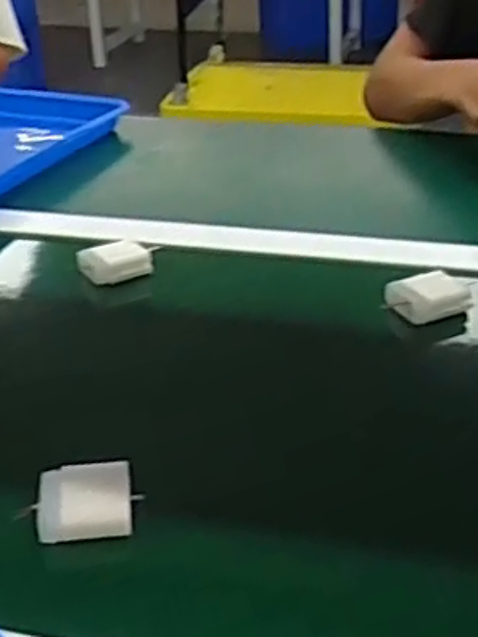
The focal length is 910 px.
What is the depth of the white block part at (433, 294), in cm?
66.3
